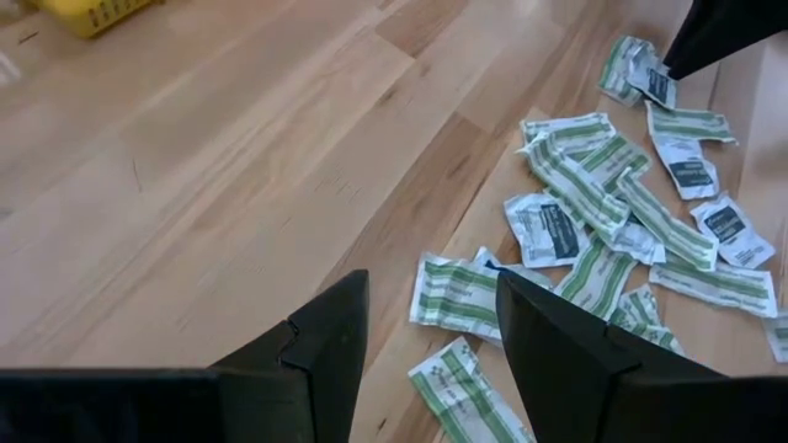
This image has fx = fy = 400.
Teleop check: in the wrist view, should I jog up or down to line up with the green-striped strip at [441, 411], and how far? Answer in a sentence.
Viewed through the wrist-mounted camera, the green-striped strip at [441, 411] is displaced vertically from the gripper's boresight by 96mm down.
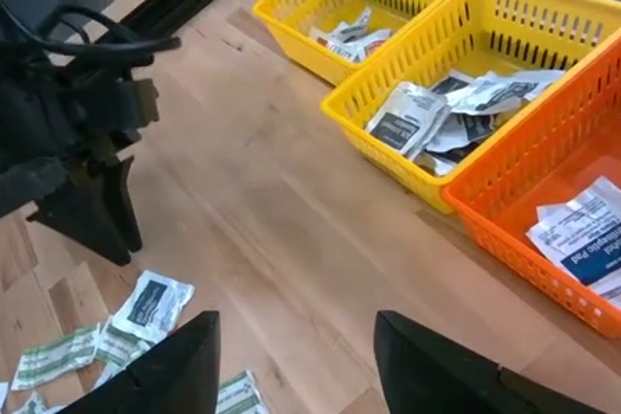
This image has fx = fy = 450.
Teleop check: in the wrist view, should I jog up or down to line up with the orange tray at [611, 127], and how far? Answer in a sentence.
Viewed through the wrist-mounted camera, the orange tray is displaced vertically from the gripper's boresight by 30mm up.
